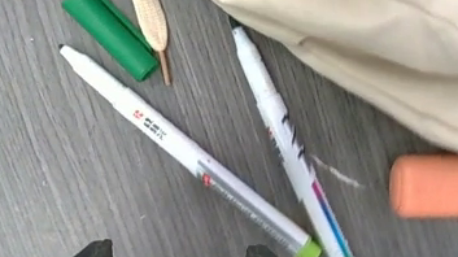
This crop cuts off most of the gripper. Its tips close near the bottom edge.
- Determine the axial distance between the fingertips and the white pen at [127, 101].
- Close to 7.1 centimetres.
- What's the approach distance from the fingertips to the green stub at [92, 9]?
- It's 9.4 centimetres.
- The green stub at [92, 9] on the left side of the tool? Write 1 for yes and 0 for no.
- 1
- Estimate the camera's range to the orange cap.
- Maybe 18.7 centimetres.
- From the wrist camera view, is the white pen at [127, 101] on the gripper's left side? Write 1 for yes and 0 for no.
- 1
